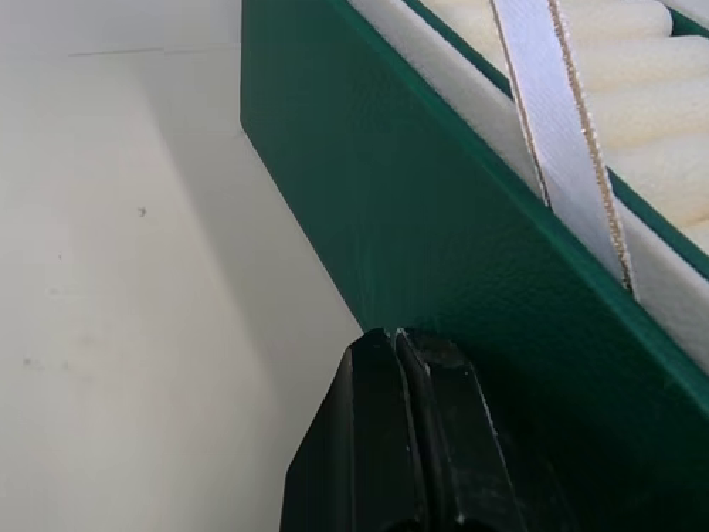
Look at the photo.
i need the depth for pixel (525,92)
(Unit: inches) roughly 2.8 inches
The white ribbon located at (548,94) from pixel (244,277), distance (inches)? roughly 3.5 inches
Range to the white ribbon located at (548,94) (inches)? roughly 2.7 inches
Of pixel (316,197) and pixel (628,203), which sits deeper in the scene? pixel (316,197)
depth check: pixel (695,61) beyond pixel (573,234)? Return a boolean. true
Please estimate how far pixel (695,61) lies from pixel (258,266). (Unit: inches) roughly 4.2 inches
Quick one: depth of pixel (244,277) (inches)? roughly 5.4 inches
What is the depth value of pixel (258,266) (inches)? roughly 5.5 inches
